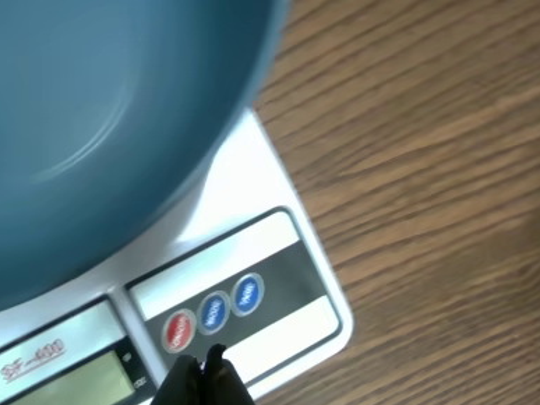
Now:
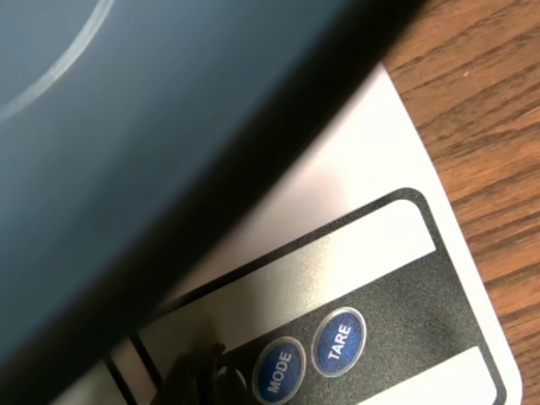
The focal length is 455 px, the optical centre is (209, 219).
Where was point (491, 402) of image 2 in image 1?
[334, 330]
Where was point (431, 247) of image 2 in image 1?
[297, 238]
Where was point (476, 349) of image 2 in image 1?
[325, 298]
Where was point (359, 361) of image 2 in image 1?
[258, 305]
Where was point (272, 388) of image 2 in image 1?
[210, 323]
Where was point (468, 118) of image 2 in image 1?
[323, 166]
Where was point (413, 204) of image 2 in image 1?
[286, 214]
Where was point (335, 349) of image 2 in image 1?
[244, 299]
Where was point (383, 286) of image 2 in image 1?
[270, 261]
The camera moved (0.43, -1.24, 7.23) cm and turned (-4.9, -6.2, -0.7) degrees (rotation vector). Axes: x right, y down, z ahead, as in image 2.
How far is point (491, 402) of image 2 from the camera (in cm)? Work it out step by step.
In image 1: (334, 330)
Lens distortion: small
Corrected for the turn = (334, 330) rotated by (4.9, 6.2, 0.7) degrees = (385, 295)
Shift in y = 295 - 402 = -107 px
Pixels from centre = 295 - 219 = 76 px
Depth = (focal length * move down - pixels from centre * move ahead) / shift = (455 * (-1.24) - 76 * 7.23) / (-107) = (-564.2 - 549.48) / (-107) = -1113.68 / (-107) = 10.4 cm
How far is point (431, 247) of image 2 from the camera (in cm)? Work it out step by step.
In image 1: (297, 238)
Lens distortion: small
Corrected for the turn = (297, 238) rotated by (4.9, 6.2, 0.7) degrees = (349, 200)
Shift in x = 349 - 431 = -82 px
Pixels from centre = 349 - 209 = 140 px
Depth = (focal length * move right - pixels from centre * move ahead) / shift = (455 * 0.43 - 140 * 7.23) / (-82) = (195.65 - 1012.2) / (-82) = -816.55 / (-82) = 10.0 cm
